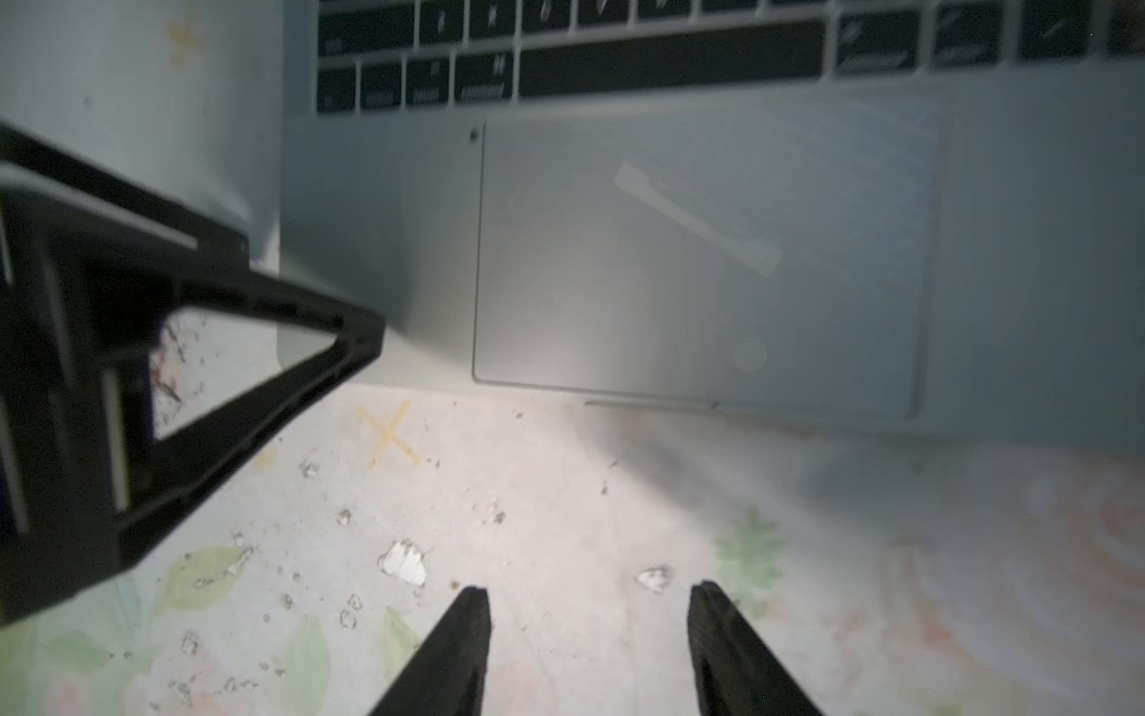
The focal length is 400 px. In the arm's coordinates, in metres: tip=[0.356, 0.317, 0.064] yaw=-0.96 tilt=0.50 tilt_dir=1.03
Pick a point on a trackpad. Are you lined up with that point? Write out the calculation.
Trackpad: at (699, 249)
Where the gripper would land: (609, 525)
Gap right in the picture ≈ 0.029 m
Gap up in the picture ≈ 0.086 m
Picture right, in the arm's axes = (cos(yaw), sin(yaw)) = (cos(-0.96), sin(-0.96)) = (0.574, -0.819)
Picture up, in the arm's axes = (-sin(yaw), cos(yaw)) = (0.819, 0.574)
Move = gap right × picture right + gap up × picture up = 0.029 × (0.574, -0.819) + 0.086 × (0.819, 0.574) = (0.087, 0.026) m
Goal = tip + move = (0.356, 0.317) + (0.087, 0.026) = (0.443, 0.343) m
Distance to move = √(0.087² + 0.026²) = 0.091 m
Lined up (within 0.02 m)? 0.091 ≥ 0.02, so no
